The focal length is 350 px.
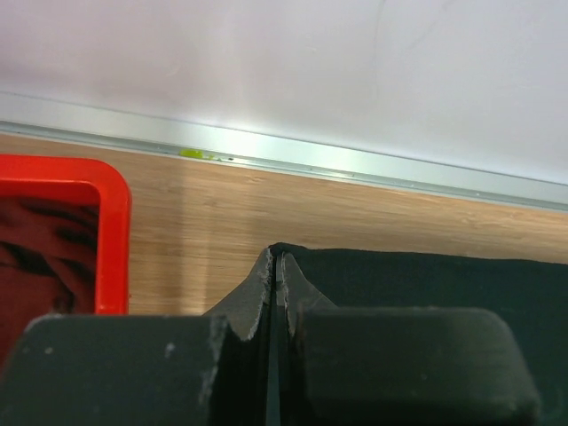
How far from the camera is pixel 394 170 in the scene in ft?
1.038

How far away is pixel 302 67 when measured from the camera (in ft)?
0.682

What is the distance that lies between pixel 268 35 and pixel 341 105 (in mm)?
86

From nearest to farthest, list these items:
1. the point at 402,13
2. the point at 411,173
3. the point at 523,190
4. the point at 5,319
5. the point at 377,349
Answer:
the point at 377,349 < the point at 402,13 < the point at 5,319 < the point at 411,173 < the point at 523,190

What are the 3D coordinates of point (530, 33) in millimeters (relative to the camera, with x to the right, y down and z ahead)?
(128, -95, 180)

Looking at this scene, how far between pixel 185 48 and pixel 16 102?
0.141m

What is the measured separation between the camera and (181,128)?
0.891 ft

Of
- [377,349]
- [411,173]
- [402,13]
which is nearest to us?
[377,349]

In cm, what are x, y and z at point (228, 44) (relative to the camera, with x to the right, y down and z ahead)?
(-3.1, -9.4, 19.1)

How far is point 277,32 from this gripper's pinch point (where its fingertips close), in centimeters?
11.7

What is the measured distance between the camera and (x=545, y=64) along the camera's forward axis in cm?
20.2

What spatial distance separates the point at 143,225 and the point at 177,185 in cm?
3.9

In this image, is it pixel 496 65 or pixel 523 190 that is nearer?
pixel 496 65

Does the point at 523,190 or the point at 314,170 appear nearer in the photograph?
the point at 314,170

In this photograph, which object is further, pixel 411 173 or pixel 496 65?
pixel 411 173

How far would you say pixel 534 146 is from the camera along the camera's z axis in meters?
0.305

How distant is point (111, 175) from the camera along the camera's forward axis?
179 millimetres

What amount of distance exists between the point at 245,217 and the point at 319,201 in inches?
2.55

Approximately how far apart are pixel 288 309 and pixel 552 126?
29.1cm

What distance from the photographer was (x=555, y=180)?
0.368m

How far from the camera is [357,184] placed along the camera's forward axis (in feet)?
1.002

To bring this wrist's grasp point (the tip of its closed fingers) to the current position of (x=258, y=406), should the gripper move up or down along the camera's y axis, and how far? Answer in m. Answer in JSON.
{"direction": "down", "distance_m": 0.019}

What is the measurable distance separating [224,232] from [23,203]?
0.127 m

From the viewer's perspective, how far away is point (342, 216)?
11.69 inches

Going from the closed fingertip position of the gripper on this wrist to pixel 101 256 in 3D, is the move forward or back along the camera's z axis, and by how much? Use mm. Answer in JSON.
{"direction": "forward", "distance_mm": 24}

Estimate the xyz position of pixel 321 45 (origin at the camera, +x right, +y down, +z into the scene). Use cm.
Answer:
(2.0, -9.2, 18.9)

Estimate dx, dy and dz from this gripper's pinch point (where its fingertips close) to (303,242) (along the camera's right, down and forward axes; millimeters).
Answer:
(19, 4, 135)
